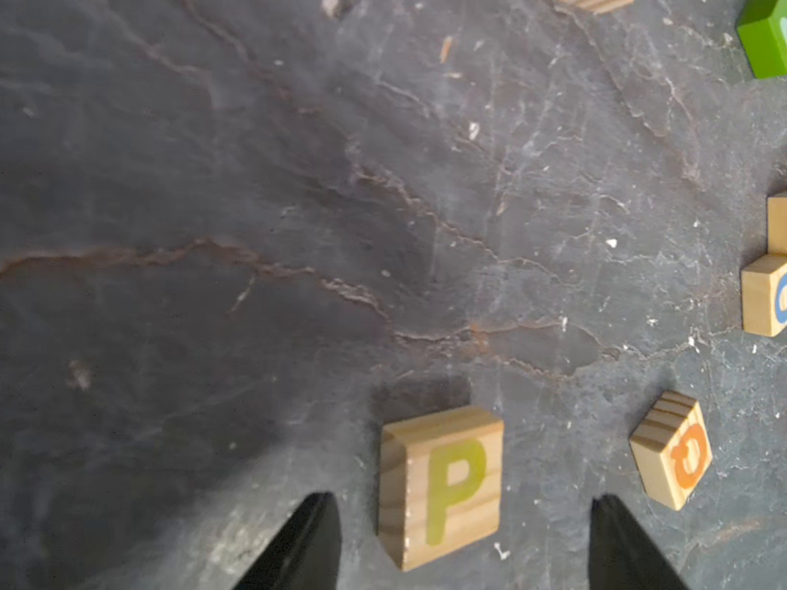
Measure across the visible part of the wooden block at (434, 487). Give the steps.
True size ≈ 3.2 cm
Opposite edges: (380, 486), (500, 490)
Size in the image = √((500 − 380)² + (490 − 486)²) = 120 px
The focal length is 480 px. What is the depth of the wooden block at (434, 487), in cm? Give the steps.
Distance from the camera = focal length × true size / size in the image = 480 × 3.2 / 120 = 12.8 cm
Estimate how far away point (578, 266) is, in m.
0.166
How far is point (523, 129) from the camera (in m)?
0.147
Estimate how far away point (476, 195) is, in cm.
13.8
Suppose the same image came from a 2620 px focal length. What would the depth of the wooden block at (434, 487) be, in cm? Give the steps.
Distance from the camera = focal length × true size / size in the image = 2620 × 3.2 / 120 = 69.9 cm
